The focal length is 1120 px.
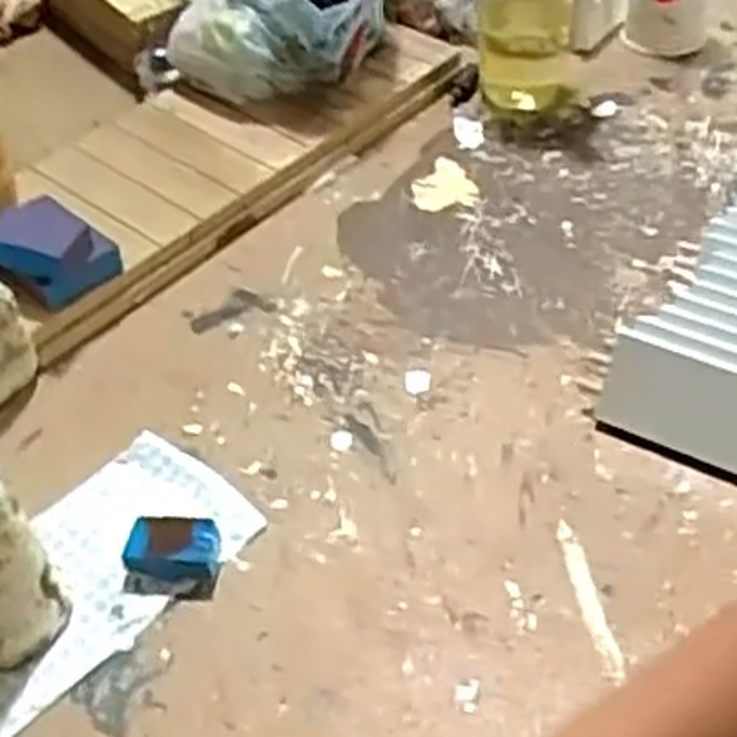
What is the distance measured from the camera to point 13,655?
2.234 feet

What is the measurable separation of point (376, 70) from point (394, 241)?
260mm

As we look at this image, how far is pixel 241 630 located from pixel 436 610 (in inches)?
4.77

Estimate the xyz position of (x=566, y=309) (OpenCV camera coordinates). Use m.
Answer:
(0.158, -0.047, 0.891)

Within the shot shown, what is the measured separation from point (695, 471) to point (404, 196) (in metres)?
0.412

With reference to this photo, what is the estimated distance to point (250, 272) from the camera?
3.196 feet

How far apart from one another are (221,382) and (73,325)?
12.9 cm

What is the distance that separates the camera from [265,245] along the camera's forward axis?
989 mm

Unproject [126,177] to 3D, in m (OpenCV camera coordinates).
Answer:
(-0.217, -0.172, 1.015)

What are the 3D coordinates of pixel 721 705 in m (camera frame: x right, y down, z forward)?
(0.131, 0.125, 0.413)

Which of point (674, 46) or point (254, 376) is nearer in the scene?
point (254, 376)

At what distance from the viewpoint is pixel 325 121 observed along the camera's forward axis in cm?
110.1

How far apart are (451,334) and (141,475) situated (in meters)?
0.263

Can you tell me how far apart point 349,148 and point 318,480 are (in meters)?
0.424

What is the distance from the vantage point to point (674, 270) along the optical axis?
0.876 m

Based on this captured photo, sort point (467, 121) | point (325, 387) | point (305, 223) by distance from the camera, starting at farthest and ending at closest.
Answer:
point (467, 121) → point (305, 223) → point (325, 387)

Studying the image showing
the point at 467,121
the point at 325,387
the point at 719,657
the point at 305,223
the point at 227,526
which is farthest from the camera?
the point at 467,121

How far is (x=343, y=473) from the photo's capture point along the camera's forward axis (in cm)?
78.4

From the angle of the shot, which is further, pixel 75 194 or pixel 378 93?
pixel 378 93

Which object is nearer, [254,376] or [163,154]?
[254,376]

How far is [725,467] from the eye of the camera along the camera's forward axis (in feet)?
2.422

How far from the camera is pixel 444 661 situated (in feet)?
2.178

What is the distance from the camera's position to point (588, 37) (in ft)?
4.097
